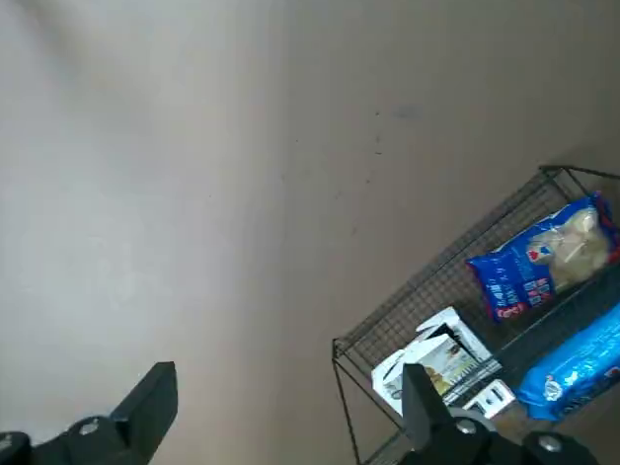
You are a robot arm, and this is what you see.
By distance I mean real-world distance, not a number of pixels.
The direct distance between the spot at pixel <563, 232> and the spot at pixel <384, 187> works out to 24.1 centimeters.
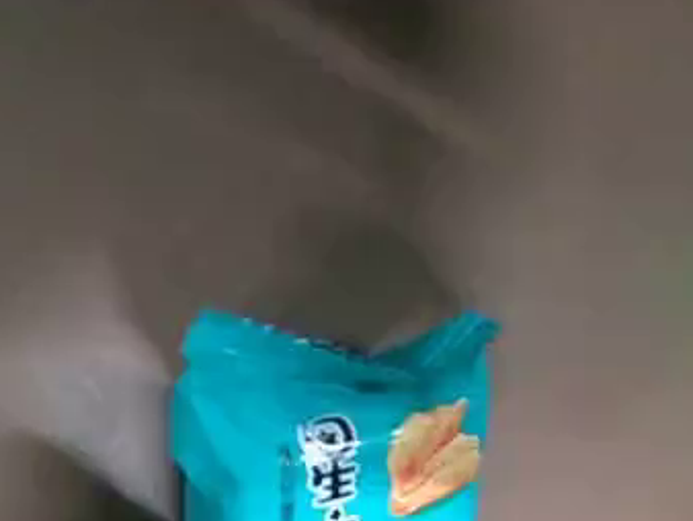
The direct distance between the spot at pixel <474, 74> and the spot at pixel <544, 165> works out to 2.8 centimeters.
